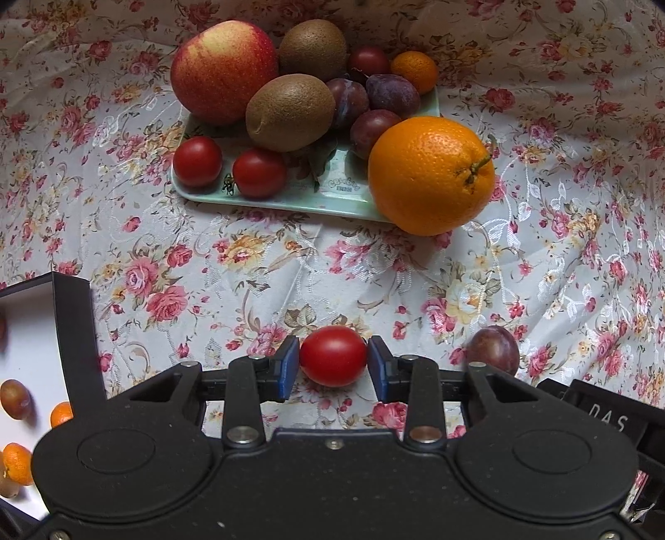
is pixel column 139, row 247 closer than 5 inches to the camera no
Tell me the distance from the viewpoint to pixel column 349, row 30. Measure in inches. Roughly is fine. The z-distance from the camera to pixel column 349, row 30 is 7 inches.
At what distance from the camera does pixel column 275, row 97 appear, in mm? The range from the camera to pixel column 275, row 97 is 140 millimetres.
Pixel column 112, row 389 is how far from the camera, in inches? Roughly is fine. In camera coordinates, pixel column 112, row 389 has a depth of 6 inches.
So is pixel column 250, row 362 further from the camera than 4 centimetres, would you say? yes
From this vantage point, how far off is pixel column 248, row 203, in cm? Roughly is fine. Pixel column 248, row 203 sits 18 centimetres from the camera.
